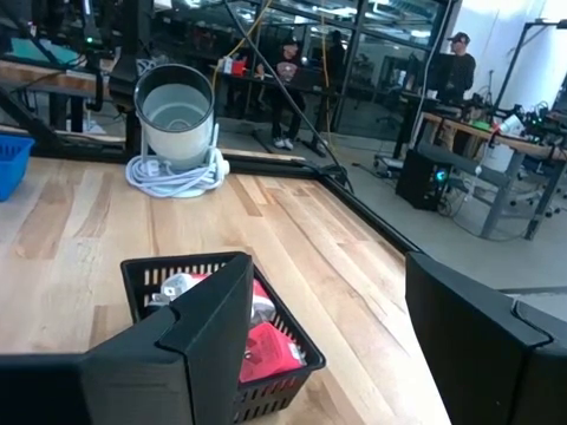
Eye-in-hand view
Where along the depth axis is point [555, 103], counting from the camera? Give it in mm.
Approx. 3374 millimeters.
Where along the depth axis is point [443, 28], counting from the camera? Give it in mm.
Approx. 3807 millimeters.
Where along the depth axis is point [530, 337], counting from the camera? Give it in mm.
Approx. 59 millimeters.
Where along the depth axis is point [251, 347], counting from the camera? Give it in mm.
Approx. 257 millimeters.
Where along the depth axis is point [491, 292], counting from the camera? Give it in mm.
Approx. 76 millimeters.
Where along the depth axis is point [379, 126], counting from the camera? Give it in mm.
Approx. 4353 millimeters.
